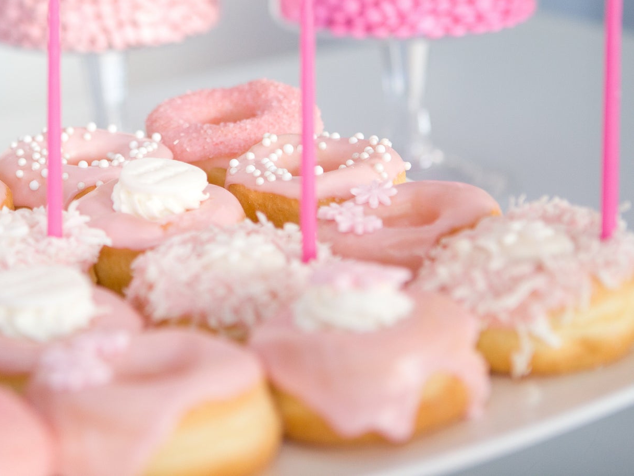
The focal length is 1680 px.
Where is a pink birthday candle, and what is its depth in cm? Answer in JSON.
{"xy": [612, 38], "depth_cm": 57.1}
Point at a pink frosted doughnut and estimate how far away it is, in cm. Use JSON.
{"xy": [369, 354], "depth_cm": 52.6}
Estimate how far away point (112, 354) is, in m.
0.535
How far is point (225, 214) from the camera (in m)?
0.634
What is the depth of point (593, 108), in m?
1.121
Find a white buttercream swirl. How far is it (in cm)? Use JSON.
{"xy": [39, 303], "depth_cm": 54.8}
